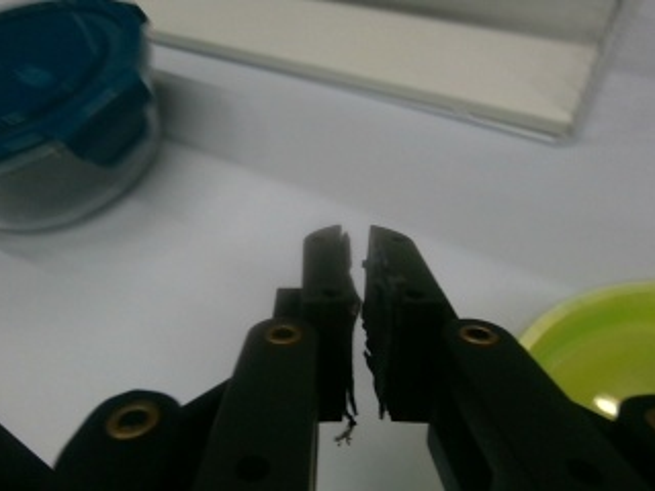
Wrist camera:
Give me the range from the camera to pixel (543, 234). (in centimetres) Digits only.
21.1

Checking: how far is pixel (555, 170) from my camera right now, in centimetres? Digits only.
23.3

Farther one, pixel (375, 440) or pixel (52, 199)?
pixel (52, 199)

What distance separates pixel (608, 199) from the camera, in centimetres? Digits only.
22.0

